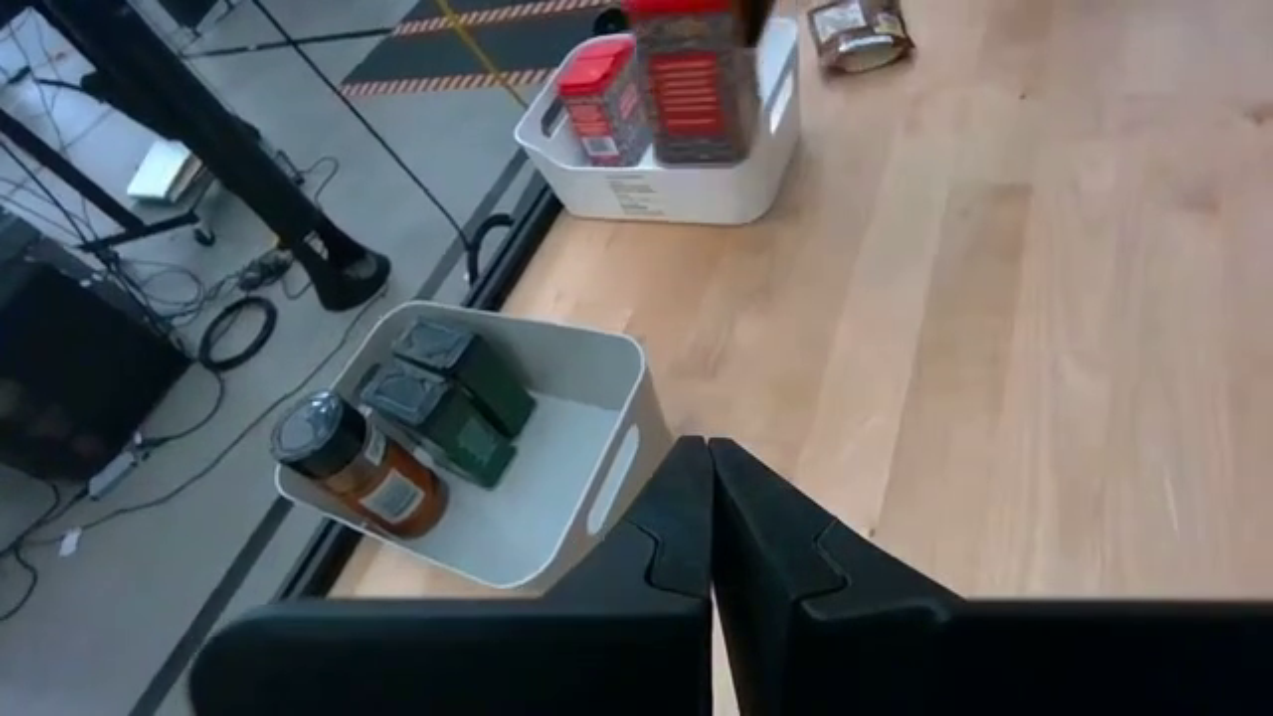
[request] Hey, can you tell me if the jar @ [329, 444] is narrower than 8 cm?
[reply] Yes.
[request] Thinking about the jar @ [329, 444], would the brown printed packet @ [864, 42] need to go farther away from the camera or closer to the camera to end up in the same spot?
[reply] closer
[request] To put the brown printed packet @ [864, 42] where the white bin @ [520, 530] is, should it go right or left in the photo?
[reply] left
